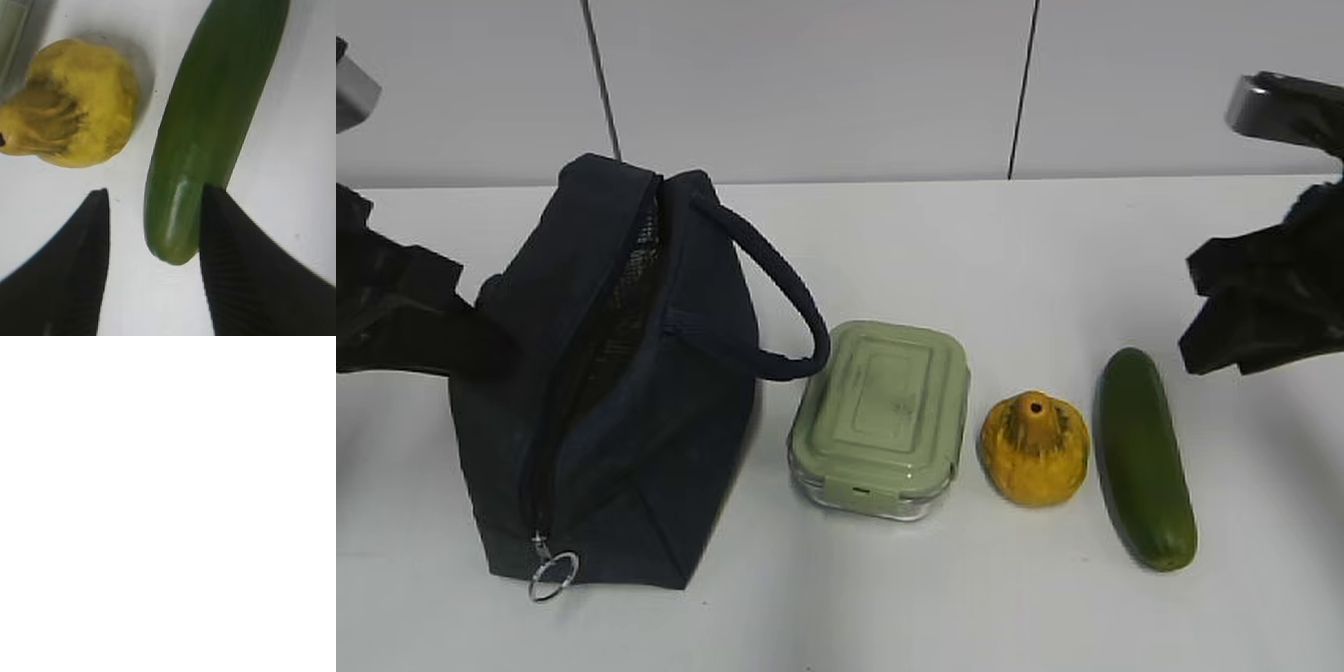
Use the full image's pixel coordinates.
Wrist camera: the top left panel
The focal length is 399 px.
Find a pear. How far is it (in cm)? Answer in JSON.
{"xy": [67, 104], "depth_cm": 19.9}
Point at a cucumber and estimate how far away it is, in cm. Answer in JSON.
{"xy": [213, 103], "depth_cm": 21.0}
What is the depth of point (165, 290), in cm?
26.7
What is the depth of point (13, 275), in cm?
7.5
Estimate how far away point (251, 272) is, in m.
0.074
